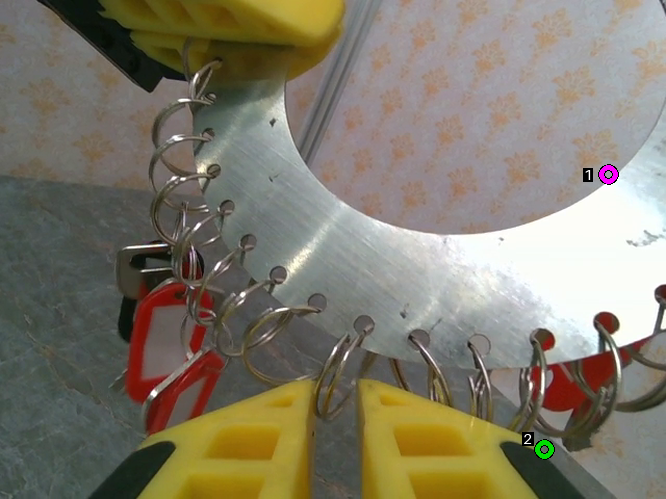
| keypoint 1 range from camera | 527 millimeters. |
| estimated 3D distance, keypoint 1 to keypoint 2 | 365 millimeters. |
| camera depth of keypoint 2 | 513 millimeters. |
